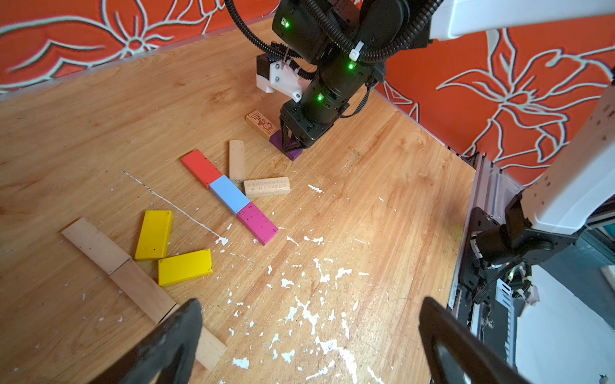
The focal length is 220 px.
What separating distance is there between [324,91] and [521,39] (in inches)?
19.91

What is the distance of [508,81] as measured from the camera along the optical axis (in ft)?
1.657

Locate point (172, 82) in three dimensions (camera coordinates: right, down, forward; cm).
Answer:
(-25.9, -19.6, 41.4)

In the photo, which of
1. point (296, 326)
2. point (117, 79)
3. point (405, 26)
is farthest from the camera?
point (117, 79)

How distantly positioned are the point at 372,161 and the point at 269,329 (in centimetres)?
35.8

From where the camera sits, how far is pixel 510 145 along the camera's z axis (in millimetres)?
583

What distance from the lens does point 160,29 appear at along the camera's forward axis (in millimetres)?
444

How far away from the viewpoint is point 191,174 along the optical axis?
13.57 inches

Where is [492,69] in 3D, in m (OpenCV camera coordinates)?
(0.448, -0.278, 0.510)

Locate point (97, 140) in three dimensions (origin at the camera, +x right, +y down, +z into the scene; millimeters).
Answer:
(-312, -72, 327)

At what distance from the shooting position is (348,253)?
365mm

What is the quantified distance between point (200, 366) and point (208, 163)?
247mm

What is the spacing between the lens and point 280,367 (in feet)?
0.888

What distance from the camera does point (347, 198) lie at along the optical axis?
0.414 meters

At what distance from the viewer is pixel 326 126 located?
33.1 cm

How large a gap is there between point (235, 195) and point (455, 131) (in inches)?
25.96

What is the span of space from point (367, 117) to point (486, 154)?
0.391 m

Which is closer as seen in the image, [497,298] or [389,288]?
[389,288]

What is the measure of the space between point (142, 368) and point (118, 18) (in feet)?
1.781

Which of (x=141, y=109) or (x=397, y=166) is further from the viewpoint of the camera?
(x=397, y=166)

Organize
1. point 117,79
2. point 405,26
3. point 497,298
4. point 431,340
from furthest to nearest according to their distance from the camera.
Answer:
point 497,298 > point 117,79 > point 405,26 > point 431,340

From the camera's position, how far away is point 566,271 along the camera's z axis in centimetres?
50.0

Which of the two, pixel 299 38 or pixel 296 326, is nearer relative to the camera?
pixel 299 38
